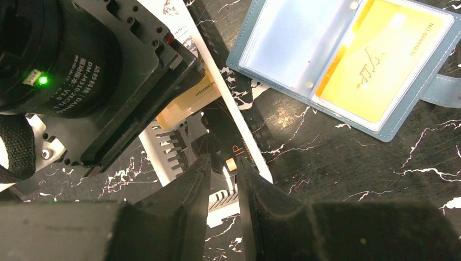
To bring the tool in line with the gold card @ 367,78, nudge it right.
Along the camera's viewing axis, the gold card @ 367,78 is 18.8 centimetres out.
